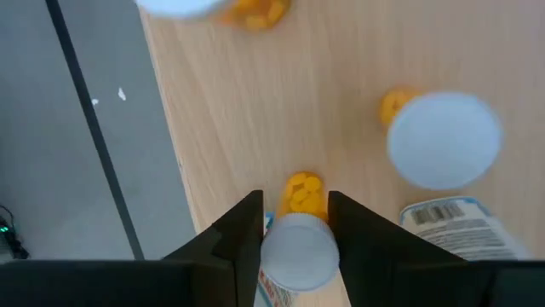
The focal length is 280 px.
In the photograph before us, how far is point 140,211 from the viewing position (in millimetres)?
1459

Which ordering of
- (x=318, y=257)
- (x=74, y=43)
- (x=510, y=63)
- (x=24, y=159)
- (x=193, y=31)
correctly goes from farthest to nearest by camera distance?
(x=24, y=159) → (x=74, y=43) → (x=193, y=31) → (x=510, y=63) → (x=318, y=257)

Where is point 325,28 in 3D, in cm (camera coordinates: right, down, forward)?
(2.2, -5.5, 11.8)

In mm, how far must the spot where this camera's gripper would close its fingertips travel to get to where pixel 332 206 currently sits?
13

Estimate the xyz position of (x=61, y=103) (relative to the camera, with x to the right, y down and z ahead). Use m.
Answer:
(-1.073, -0.264, 1.372)

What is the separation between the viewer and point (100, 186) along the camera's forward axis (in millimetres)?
1475

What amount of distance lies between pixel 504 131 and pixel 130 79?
138.9cm

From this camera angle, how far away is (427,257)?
0.058 m

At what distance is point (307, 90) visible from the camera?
4.98 inches

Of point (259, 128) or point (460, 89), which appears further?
point (259, 128)

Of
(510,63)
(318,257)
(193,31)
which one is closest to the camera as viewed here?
(318,257)

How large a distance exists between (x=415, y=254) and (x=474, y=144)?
2.8 centimetres

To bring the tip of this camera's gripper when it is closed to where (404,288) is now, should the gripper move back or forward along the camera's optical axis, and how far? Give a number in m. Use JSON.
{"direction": "back", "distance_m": 0.050}

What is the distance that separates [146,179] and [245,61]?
141.5 cm

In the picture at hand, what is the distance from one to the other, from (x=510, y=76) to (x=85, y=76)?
62.19 inches

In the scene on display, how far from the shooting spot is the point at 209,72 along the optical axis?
0.447ft

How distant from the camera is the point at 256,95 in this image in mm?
133

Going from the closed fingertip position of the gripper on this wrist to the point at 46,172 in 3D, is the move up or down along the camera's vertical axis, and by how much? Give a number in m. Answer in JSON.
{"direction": "down", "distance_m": 0.074}

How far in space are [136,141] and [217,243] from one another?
1.426 metres

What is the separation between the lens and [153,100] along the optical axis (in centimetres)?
123.7

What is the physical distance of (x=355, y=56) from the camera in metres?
0.118

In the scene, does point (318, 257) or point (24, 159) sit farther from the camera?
point (24, 159)

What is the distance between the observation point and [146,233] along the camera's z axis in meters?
1.498

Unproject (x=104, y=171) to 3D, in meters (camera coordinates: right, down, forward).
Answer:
(-0.896, 0.082, 1.437)

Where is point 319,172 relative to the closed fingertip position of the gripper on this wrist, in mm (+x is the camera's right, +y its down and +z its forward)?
(12, -11, 26)

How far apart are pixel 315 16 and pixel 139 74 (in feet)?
4.257

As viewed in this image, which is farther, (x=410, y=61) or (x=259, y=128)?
(x=259, y=128)
